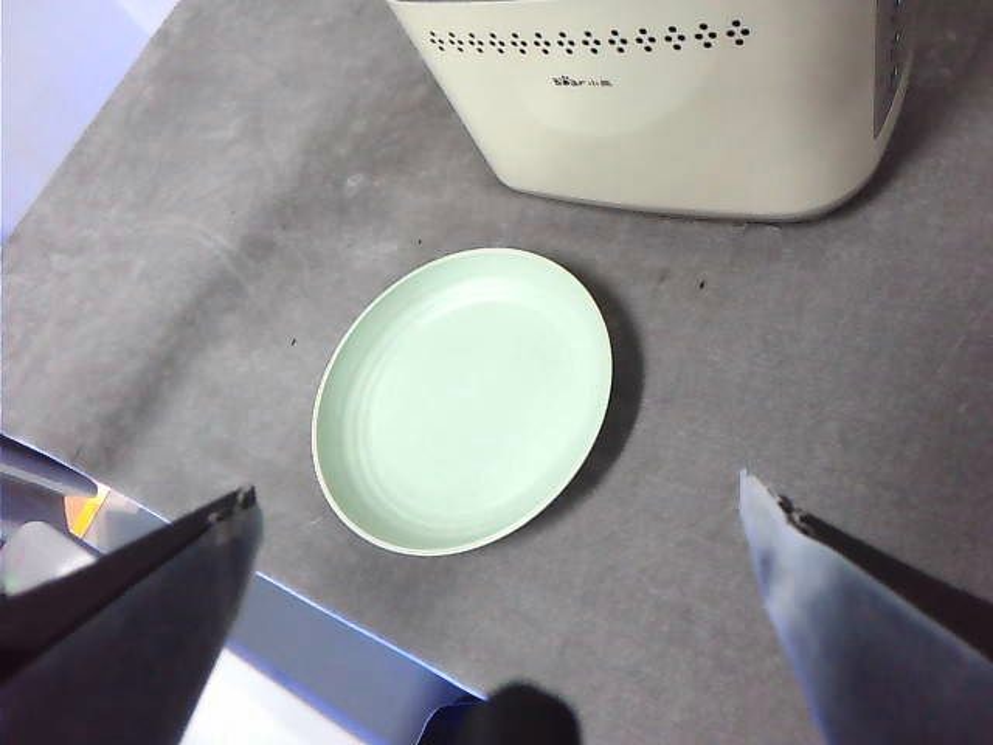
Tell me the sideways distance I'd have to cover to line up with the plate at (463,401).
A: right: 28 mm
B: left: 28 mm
B
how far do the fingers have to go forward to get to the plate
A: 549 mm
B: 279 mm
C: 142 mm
B
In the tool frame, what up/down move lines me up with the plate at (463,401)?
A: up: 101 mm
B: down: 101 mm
B
